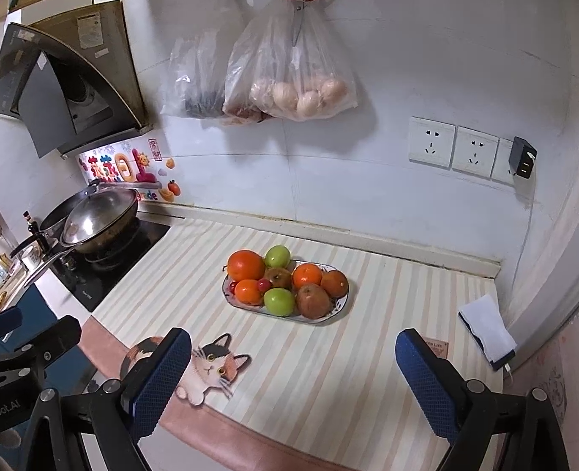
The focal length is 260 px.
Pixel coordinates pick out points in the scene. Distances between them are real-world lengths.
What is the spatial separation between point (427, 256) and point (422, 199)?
0.149 meters

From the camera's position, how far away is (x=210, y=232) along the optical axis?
78.1 cm

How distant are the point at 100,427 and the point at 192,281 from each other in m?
0.614

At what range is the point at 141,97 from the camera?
0.615m

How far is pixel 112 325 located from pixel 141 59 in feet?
2.403

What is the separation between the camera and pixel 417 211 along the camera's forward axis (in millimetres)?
525

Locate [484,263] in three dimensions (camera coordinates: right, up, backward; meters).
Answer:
(0.471, -0.058, -0.500)

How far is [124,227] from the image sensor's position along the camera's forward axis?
68.7 cm

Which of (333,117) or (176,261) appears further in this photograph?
(176,261)

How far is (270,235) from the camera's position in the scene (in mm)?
730

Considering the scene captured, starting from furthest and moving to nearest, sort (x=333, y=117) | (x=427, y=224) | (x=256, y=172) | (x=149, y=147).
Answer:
(x=149, y=147) → (x=256, y=172) → (x=427, y=224) → (x=333, y=117)

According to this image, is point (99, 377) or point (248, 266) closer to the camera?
point (248, 266)

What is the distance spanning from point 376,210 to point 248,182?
1.098 feet

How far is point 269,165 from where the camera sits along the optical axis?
0.619 meters

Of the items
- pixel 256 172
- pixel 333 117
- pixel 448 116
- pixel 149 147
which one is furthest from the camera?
pixel 149 147

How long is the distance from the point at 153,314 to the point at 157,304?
1.17 inches

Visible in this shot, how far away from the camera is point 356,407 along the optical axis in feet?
1.144

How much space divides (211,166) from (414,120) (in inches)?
20.99

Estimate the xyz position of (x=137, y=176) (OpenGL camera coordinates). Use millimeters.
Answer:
(-582, 238, -870)

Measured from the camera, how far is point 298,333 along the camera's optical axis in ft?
1.578

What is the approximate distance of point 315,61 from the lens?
0.360 metres

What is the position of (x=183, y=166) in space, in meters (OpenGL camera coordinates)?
(-0.326, 0.216, -0.741)
